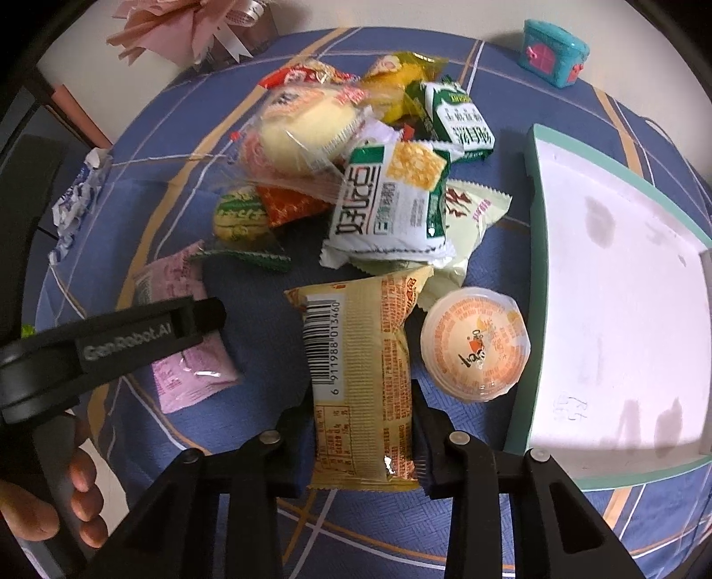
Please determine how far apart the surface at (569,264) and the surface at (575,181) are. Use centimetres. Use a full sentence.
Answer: Taking depth into account, the surface at (569,264) and the surface at (575,181) are 8.3 centimetres apart.
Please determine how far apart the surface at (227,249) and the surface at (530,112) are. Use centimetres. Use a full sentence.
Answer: Taking depth into account, the surface at (227,249) and the surface at (530,112) are 28.5 centimetres apart.
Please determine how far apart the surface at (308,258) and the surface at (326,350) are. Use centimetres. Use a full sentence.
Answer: Taking depth into account, the surface at (308,258) and the surface at (326,350) are 8.1 centimetres apart.
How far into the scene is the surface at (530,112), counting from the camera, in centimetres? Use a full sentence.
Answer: From the viewpoint of this photo, the surface at (530,112) is 17.0 centimetres away.
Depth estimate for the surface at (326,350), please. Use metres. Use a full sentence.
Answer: In this image, the depth of the surface at (326,350) is roughly 0.093 metres.
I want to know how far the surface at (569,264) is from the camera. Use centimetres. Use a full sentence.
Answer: Along the camera's viewing axis, the surface at (569,264) is 13.6 centimetres out.
